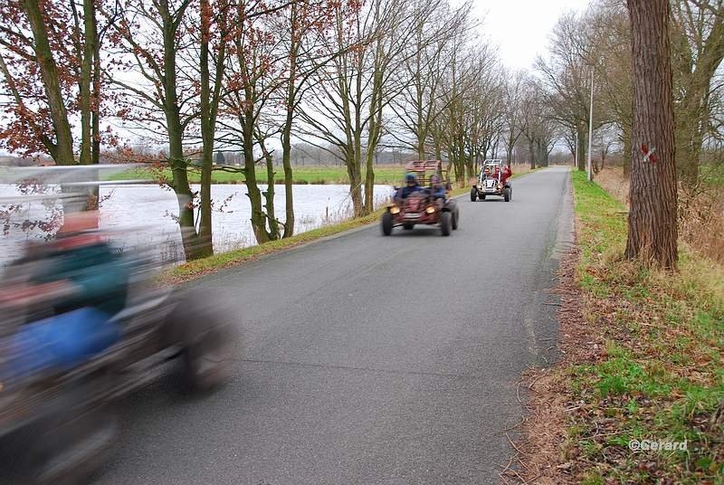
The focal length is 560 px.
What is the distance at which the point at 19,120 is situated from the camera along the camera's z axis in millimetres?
11336

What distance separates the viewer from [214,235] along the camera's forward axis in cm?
1870

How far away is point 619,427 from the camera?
11.5 ft

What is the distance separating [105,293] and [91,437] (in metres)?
0.84

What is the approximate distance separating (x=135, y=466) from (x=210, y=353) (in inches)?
42.5

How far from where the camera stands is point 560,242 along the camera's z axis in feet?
38.5

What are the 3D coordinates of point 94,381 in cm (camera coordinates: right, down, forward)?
(-146, 76, 303)

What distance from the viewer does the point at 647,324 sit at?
18.2ft

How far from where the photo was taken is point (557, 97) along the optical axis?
179 ft

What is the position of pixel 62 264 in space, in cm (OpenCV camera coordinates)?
(-169, 13, 314)

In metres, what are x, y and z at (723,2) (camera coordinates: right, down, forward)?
(10.43, -6.93, 16.03)

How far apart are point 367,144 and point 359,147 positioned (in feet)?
6.41

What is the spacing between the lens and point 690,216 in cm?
1341

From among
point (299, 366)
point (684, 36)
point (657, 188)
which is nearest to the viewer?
point (299, 366)

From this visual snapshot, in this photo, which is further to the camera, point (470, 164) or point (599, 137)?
point (599, 137)

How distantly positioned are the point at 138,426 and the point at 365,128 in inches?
918

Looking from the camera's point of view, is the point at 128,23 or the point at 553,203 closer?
the point at 128,23

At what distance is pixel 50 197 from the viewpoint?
3.28 meters

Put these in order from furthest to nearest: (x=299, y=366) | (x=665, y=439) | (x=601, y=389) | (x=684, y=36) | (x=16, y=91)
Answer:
(x=684, y=36), (x=16, y=91), (x=299, y=366), (x=601, y=389), (x=665, y=439)

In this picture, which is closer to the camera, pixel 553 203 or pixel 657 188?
pixel 657 188

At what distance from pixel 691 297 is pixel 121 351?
6078 millimetres

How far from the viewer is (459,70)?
30078mm

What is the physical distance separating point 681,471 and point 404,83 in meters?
22.6
